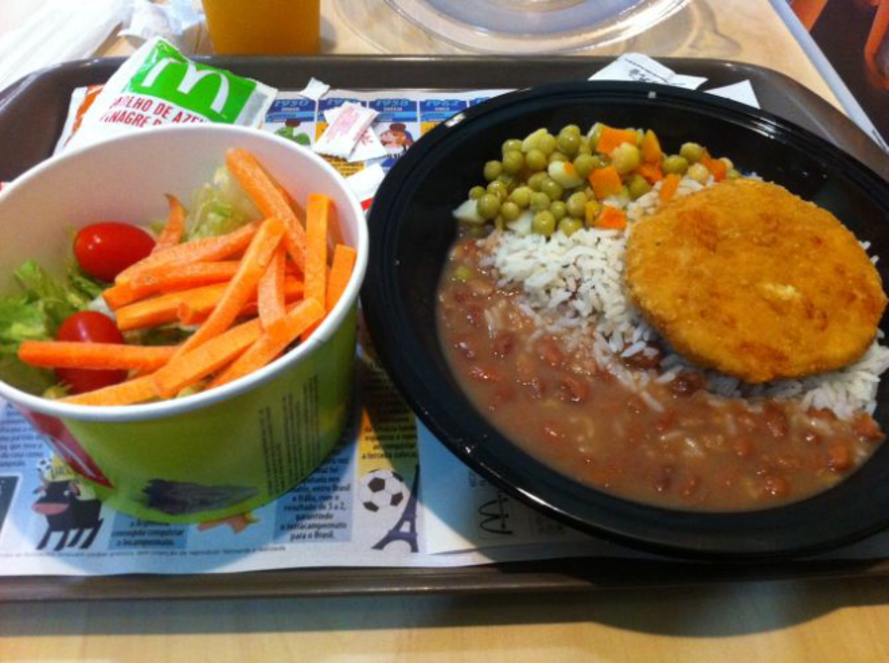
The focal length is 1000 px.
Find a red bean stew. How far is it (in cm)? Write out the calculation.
Pixel: (623, 420)
Edge pixels: (441, 339), (833, 484)
Apparent span = sqrt((833 - 441)**2 + (484 - 339)**2) = 418 px
Real span ~ 14.9 cm
Distance from the camera = focal length * real span / apparent span = 1000 * 14.9 / 418 = 35.6 cm
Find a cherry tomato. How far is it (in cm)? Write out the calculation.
Pixel: (110, 248)
Edge pixels: (74, 256), (153, 240)
Apparent span = sqrt((153 - 74)**2 + (256 - 240)**2) = 81 px
Real span ~ 2.6 cm
Distance from the camera = focal length * real span / apparent span = 1000 * 2.6 / 81 = 32.1 cm
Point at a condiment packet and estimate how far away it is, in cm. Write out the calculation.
Pixel: (170, 94)
Edge pixels: (84, 113), (275, 89)
Apparent span = sqrt((275 - 84)**2 + (113 - 89)**2) = 193 px
Real span ~ 8.4 cm
Distance from the camera = focal length * real span / apparent span = 1000 * 8.4 / 193 = 43.5 cm
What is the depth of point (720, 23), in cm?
54.1
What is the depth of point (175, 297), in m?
0.30
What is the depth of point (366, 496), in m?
0.33
